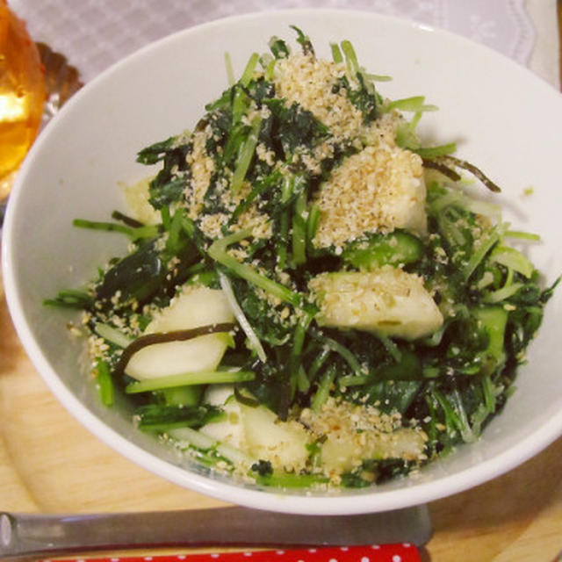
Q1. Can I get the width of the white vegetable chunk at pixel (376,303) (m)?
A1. 0.02

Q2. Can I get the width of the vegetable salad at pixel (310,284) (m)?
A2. 0.14

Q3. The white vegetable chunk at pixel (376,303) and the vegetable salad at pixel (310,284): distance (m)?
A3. 0.02

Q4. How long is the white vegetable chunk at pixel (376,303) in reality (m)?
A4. 0.04

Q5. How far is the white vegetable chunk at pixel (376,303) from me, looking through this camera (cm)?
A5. 29

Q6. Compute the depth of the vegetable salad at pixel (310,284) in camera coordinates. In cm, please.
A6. 30

